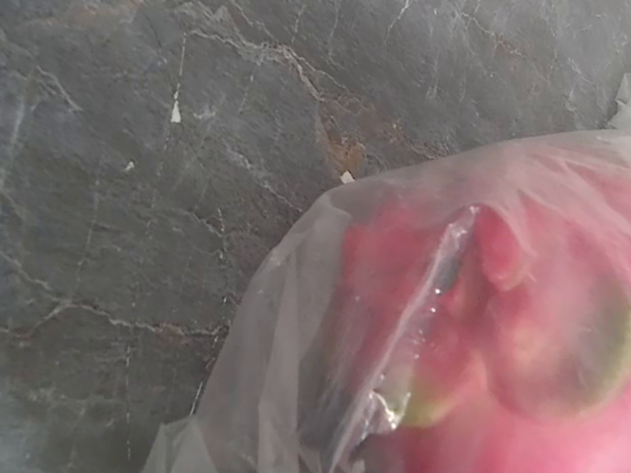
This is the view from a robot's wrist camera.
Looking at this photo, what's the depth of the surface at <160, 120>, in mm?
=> Approx. 142 millimetres.
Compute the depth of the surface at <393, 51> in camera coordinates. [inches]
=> Approx. 7.7 inches.
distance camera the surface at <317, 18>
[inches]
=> Approx. 6.8 inches.
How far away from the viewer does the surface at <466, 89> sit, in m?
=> Approx. 0.222 metres.
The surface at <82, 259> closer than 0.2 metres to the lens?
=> Yep.
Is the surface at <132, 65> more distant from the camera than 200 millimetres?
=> Nope.
